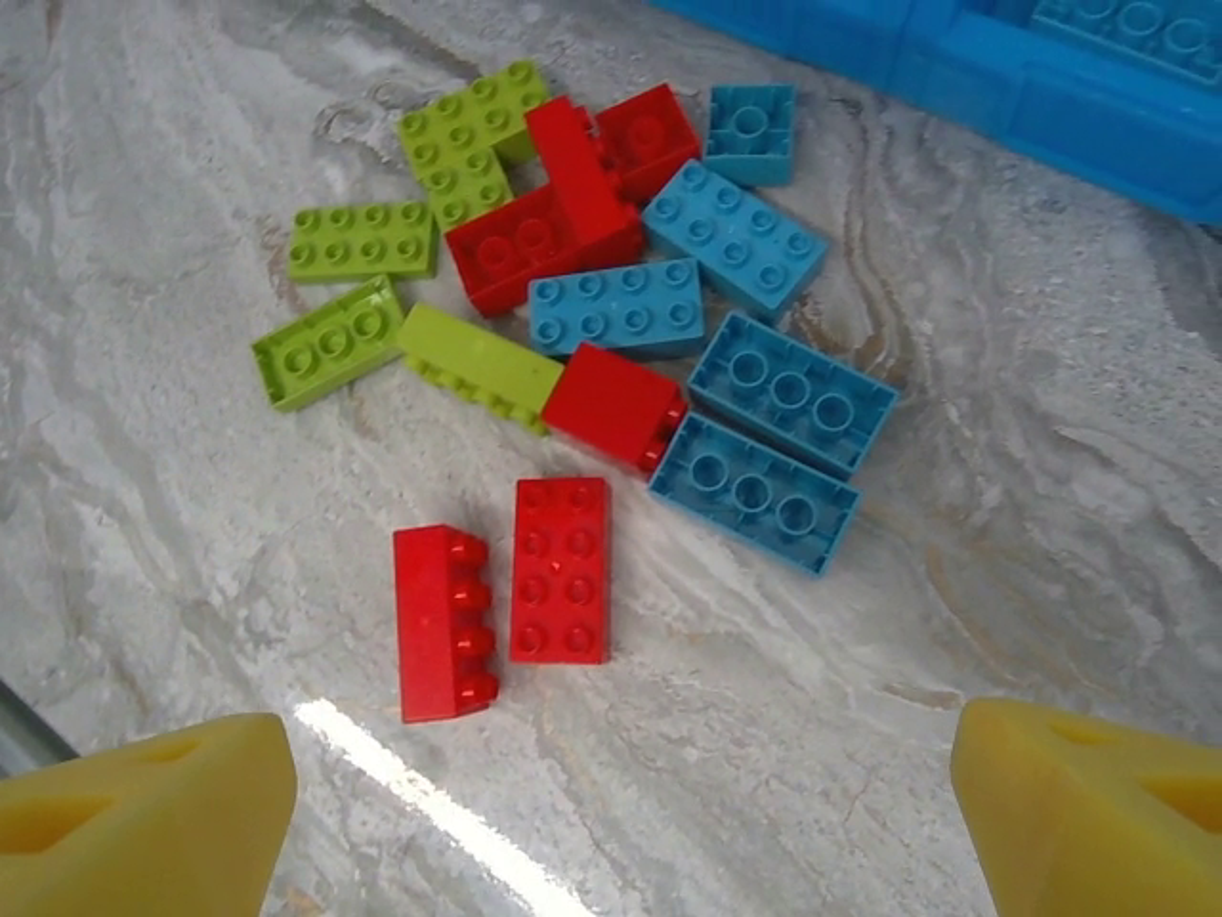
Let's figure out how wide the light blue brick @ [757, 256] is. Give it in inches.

approximately 1.4 inches

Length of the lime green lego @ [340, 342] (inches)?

approximately 2.5 inches

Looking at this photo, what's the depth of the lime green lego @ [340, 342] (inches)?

approximately 12.0 inches

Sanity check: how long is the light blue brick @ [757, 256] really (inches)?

approximately 2.5 inches

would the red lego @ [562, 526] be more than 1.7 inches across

no

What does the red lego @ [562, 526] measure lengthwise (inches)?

approximately 2.5 inches

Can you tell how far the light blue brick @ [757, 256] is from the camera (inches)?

approximately 10.6 inches

